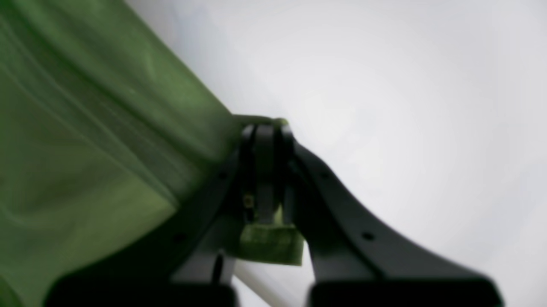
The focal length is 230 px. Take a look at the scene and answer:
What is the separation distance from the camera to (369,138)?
28.4cm

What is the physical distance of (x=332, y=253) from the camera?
0.067 m

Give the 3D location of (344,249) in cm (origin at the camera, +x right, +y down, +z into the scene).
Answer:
(1.8, 2.4, 5.9)

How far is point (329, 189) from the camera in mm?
76

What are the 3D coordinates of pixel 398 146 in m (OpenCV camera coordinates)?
(0.155, -0.009, 0.292)

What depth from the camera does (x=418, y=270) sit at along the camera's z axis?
1.89 inches

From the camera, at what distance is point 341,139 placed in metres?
0.280

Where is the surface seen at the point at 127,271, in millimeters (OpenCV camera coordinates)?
(-29, 24, 47)

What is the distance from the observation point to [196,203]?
72mm

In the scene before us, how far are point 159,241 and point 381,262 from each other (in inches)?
2.01

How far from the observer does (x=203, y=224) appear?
0.062 meters

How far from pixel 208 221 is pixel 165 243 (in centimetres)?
1.2

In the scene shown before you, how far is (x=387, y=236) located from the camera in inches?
2.30

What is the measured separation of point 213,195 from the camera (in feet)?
0.245

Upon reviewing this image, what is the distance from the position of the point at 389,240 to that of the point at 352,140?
0.237m
